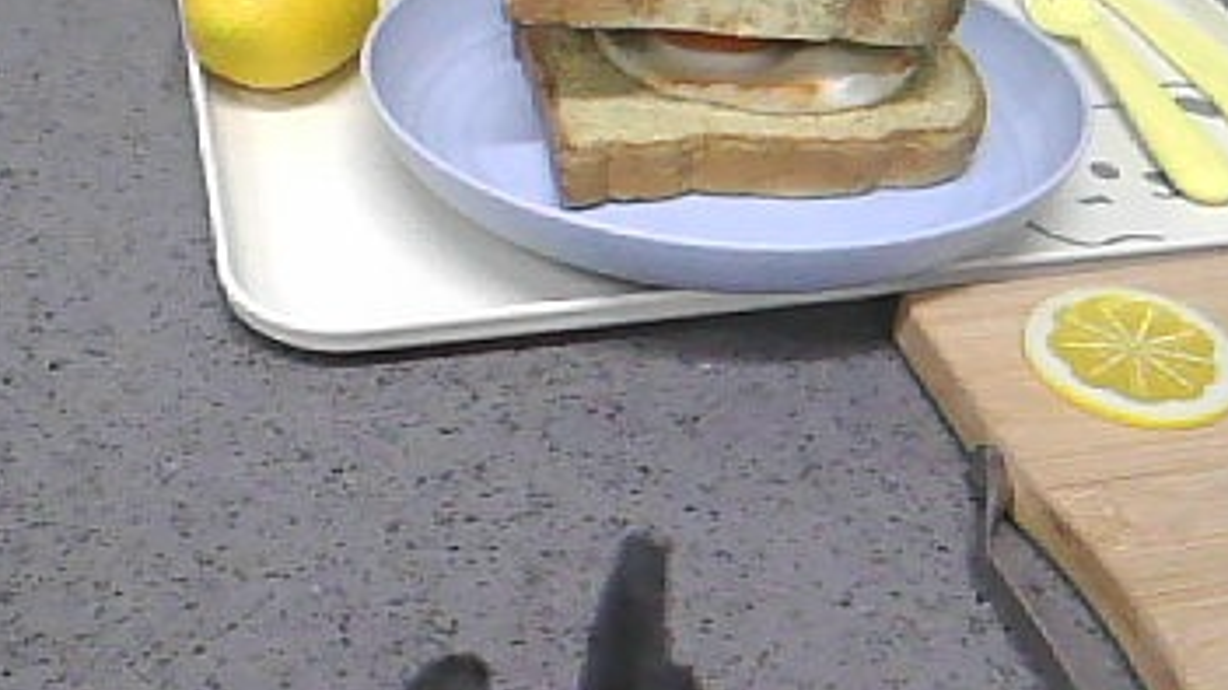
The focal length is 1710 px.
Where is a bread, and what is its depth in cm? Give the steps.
Location: (620, 138)
Edges: (540, 115), (984, 115)
Apparent size = 984 - 540 = 444 px
Real size: about 13.8 cm
Depth = focal length * real size / apparent size = 1710 * 13.8 / 444 = 53.1 cm
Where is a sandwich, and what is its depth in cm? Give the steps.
Location: (697, 57)
Edges: (523, 63), (974, 63)
Apparent size = 974 - 523 = 451 px
Real size: about 14.7 cm
Depth = focal length * real size / apparent size = 1710 * 14.7 / 451 = 55.7 cm
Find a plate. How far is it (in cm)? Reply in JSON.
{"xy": [442, 75], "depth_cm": 56.8}
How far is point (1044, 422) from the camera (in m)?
0.45
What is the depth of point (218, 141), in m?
0.55
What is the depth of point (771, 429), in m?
0.46
